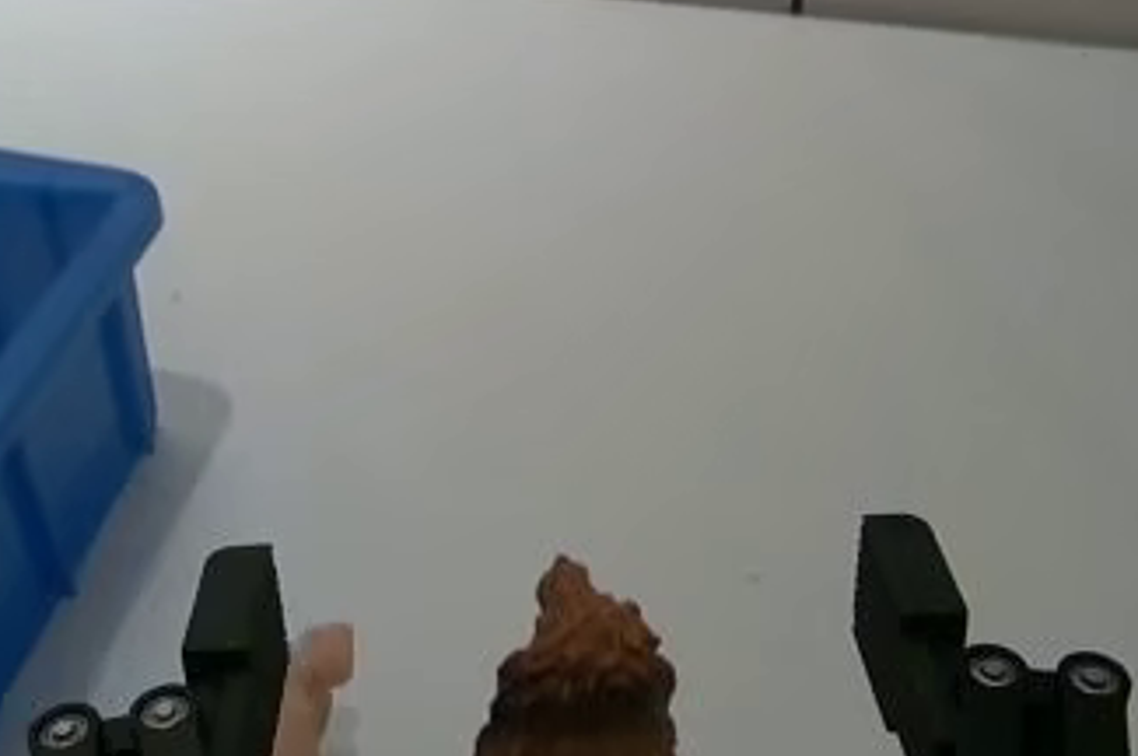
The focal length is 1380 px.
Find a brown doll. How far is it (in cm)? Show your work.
Location: (579, 740)
Edge pixels: (493, 710), (671, 704)
Size in pixels = √((671 − 493)² + (710 − 704)²) = 178 px
Actual size ≈ 2.8 cm
Depth = focal length × actual size ÷ size in pixels = 1380 × 2.8 ÷ 178 = 21.7 cm
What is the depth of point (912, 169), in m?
0.470
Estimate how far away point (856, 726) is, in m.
0.296
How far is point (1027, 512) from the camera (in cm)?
34.7
